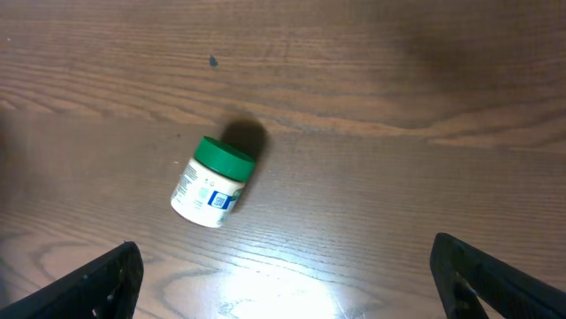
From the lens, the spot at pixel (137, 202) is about 0.384 m away.
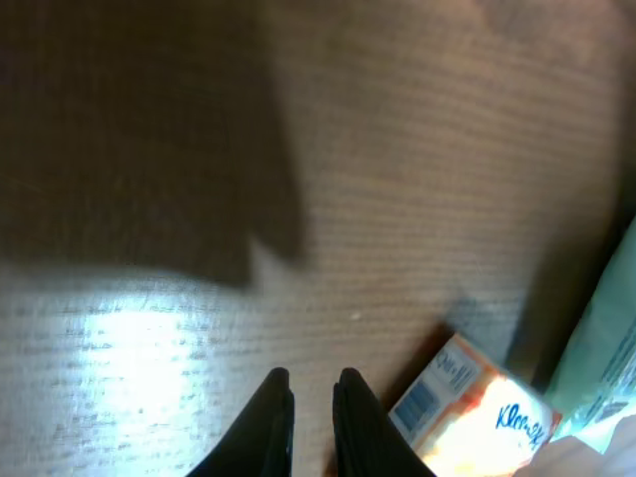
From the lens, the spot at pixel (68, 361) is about 0.095 m away.
